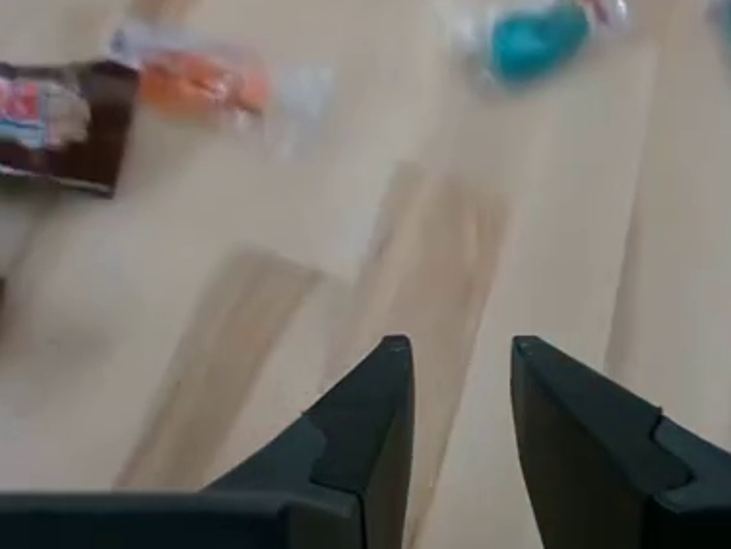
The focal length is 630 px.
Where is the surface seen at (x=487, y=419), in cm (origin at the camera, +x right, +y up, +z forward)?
(3.9, -4.6, 19.7)

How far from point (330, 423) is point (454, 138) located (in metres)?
0.171

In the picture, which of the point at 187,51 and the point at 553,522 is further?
the point at 187,51

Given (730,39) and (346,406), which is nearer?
(346,406)

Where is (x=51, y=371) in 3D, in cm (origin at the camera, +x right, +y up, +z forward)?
(-9.1, -2.8, 18.9)

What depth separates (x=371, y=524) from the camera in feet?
0.210

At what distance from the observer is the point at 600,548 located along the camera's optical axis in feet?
0.226

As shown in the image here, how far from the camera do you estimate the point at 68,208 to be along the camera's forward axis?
0.204m

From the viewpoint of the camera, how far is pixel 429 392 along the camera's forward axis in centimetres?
19.8

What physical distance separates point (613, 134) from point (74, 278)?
196mm

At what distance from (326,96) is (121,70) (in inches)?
2.69

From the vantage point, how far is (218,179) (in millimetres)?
212

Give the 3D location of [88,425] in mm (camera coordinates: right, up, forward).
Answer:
(-79, -43, 185)

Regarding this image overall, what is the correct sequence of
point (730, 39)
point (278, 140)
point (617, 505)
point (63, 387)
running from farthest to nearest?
point (730, 39), point (278, 140), point (63, 387), point (617, 505)

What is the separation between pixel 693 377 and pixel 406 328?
10.0 cm

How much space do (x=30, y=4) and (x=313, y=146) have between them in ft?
0.369

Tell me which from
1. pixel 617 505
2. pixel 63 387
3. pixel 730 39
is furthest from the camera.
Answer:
pixel 730 39

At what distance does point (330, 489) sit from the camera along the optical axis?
0.194ft

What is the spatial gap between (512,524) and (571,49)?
17.3cm

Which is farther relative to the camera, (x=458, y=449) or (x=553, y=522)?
(x=458, y=449)

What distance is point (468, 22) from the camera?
24.4 centimetres

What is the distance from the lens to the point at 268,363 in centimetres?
19.6

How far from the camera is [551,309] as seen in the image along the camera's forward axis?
0.690 ft
